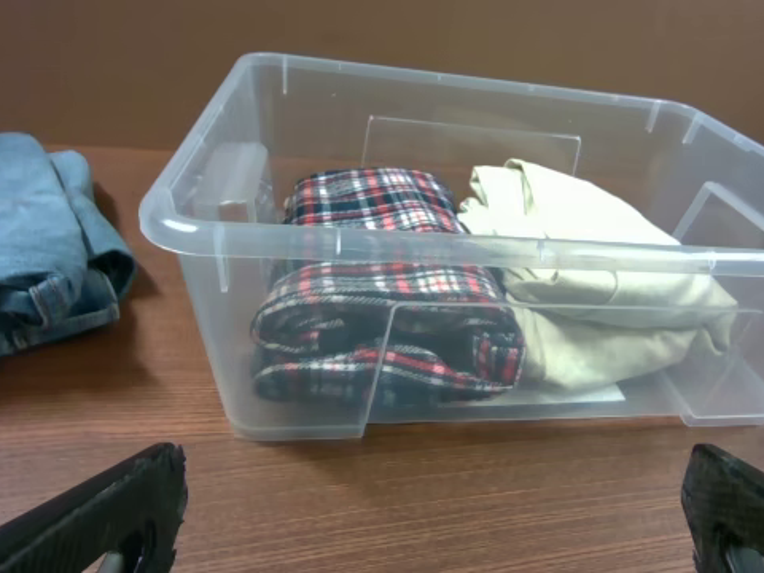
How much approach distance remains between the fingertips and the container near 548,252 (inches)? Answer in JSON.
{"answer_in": 4.7}

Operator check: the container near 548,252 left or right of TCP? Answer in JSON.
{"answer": "right"}

